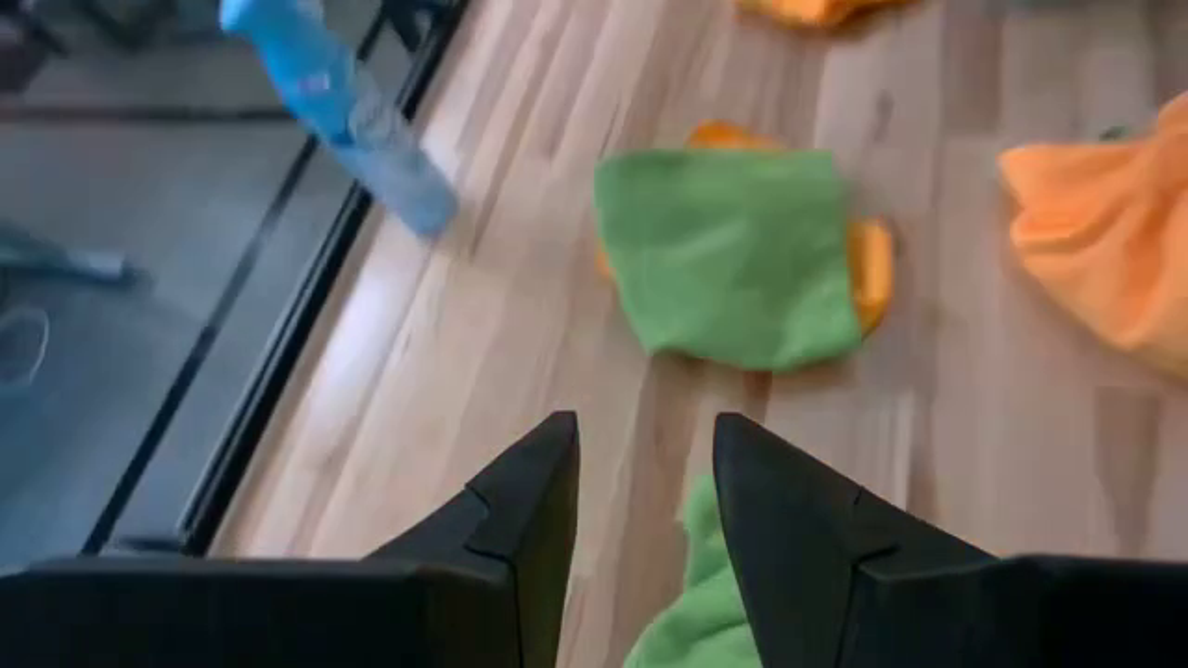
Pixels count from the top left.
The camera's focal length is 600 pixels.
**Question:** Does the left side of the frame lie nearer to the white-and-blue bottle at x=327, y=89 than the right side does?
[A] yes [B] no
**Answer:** A

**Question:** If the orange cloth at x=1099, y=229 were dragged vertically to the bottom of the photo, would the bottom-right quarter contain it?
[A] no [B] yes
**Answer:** B

